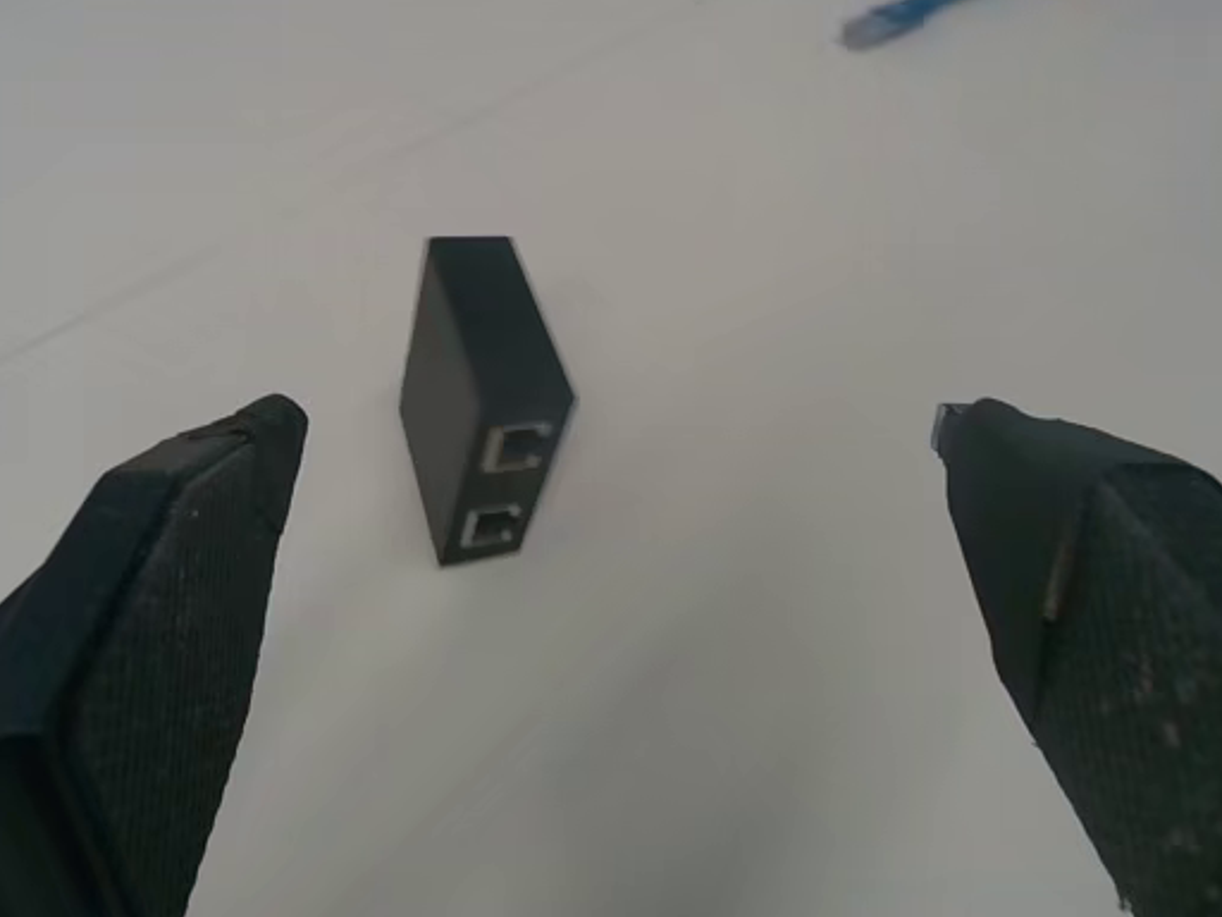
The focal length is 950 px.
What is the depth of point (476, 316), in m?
0.172
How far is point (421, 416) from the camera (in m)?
0.195
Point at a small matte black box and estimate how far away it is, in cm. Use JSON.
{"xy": [478, 404], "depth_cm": 15.9}
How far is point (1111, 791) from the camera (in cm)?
7.0
